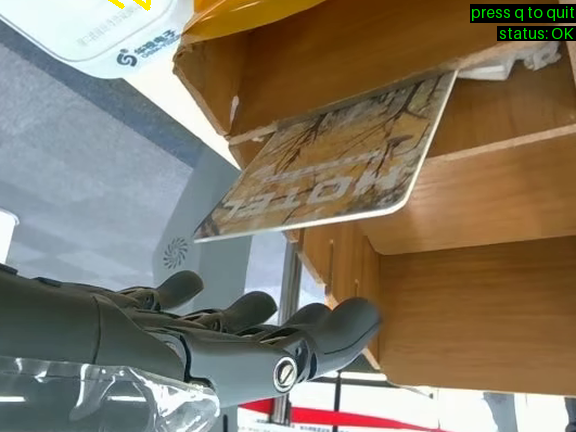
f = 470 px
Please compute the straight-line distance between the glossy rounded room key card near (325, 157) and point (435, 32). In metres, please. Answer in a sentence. The vector from the glossy rounded room key card near (325, 157) to point (435, 32) has a length of 0.046 m.
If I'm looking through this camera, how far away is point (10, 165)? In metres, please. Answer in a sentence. Along the camera's viewing axis, point (10, 165) is 2.100 m out.
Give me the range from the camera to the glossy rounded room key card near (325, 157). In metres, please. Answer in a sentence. The glossy rounded room key card near (325, 157) sits 0.115 m from the camera.
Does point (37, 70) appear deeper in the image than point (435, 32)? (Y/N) Y
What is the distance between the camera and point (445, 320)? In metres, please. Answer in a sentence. Relative to the camera, point (445, 320) sits at a depth of 0.218 m.
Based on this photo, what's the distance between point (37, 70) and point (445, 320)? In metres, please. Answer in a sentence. Point (37, 70) and point (445, 320) sit about 1.616 m from each other.
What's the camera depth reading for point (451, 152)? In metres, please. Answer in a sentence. The camera sees point (451, 152) at a depth of 0.137 m.
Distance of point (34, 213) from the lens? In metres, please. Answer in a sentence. Measured from the camera, point (34, 213) is 2.613 m away.
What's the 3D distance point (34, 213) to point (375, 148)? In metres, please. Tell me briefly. Straight-line distance, point (34, 213) to point (375, 148): 2.930 m.
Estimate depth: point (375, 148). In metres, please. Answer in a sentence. The range from the camera to point (375, 148) is 0.106 m.
